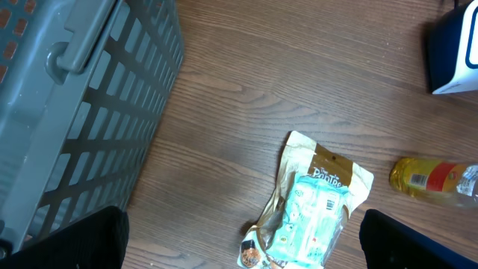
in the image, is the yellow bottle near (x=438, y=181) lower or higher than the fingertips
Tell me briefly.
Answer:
The yellow bottle near (x=438, y=181) is higher in the image.
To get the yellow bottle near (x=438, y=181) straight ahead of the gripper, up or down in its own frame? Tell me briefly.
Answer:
It's down in the gripper's frame.
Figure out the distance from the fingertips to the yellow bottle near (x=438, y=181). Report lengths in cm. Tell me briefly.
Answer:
Looks like 33.5 cm.
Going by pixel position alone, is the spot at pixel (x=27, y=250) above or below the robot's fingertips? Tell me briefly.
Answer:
The spot at pixel (x=27, y=250) appears below the robot's fingertips in the frame.
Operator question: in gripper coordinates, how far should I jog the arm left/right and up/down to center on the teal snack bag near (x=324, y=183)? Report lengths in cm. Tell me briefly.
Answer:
Move 12.2 cm to the right and 14.4 cm down.
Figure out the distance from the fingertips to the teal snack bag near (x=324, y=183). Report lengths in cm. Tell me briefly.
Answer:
Looks like 28.4 cm.
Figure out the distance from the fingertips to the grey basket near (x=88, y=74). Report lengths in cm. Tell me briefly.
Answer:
Looks like 12.0 cm.
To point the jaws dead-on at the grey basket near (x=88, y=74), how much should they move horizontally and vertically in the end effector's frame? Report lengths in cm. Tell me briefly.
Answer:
You'd move 8.8 cm to the left and 4.2 cm up.
